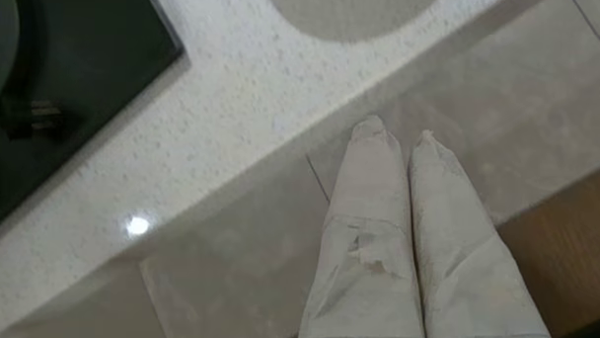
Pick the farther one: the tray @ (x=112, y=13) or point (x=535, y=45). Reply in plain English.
Of the tray @ (x=112, y=13) and point (x=535, y=45), the one farther from the camera is point (x=535, y=45).
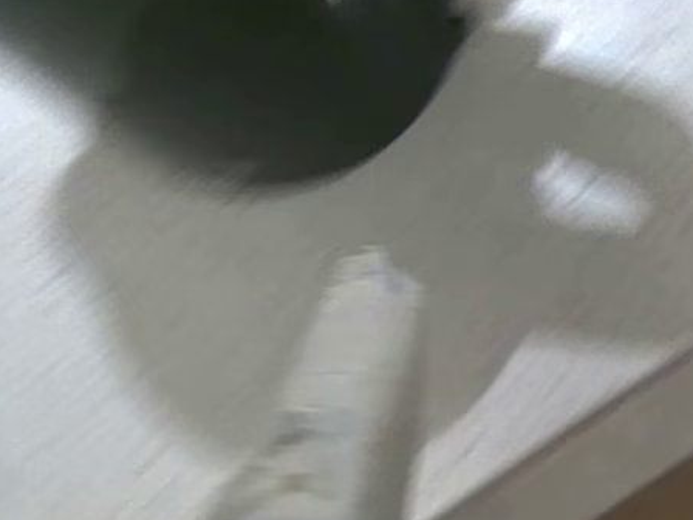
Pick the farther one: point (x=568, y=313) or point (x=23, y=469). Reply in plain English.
Of point (x=568, y=313) and point (x=23, y=469), the one farther from the camera is point (x=23, y=469).
